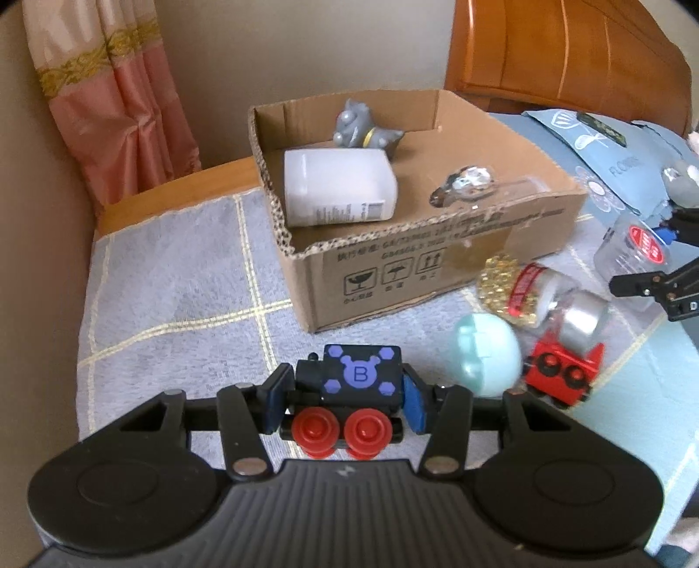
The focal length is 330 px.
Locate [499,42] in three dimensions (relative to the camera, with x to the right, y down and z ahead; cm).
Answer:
(37.8, -62.4, 55.6)

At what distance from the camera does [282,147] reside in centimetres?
34.8

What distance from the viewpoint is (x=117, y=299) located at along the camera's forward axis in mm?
228

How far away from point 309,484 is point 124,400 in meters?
0.19

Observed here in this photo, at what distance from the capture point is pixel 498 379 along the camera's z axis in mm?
180

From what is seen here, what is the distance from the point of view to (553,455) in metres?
0.06

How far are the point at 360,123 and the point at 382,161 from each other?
3.39 inches

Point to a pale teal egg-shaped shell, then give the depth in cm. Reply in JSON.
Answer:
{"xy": [487, 354], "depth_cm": 18.6}

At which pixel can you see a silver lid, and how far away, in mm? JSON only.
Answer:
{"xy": [584, 322], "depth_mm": 148}

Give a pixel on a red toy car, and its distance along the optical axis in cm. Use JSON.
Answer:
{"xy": [561, 375], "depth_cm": 17.1}

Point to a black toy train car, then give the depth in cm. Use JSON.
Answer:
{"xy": [349, 386], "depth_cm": 12.8}

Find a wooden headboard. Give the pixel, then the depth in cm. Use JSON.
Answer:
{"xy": [568, 60], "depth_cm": 60.1}

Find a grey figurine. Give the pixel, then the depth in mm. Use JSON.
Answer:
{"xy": [360, 127], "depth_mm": 299}

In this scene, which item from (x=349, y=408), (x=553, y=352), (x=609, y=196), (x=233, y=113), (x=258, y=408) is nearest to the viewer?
(x=258, y=408)

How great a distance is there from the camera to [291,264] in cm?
16.0

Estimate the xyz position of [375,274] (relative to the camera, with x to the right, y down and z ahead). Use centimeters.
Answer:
(1.7, -1.2, 19.0)

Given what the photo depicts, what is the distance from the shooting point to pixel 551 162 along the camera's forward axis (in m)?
0.24

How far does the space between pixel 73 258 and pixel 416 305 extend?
0.59 metres

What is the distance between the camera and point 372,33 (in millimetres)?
656

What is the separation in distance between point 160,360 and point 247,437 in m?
0.17

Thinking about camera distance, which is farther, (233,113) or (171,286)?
(233,113)

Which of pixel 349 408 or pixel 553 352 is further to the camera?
pixel 553 352

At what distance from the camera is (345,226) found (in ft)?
0.84
